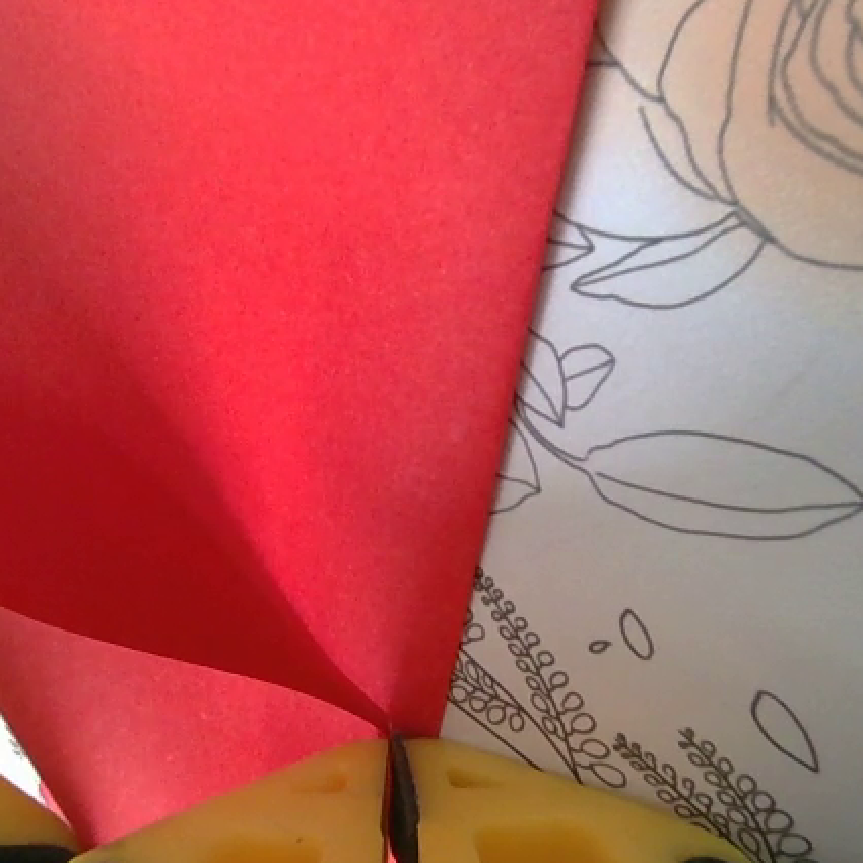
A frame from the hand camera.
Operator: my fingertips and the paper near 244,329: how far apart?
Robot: approximately 54 mm
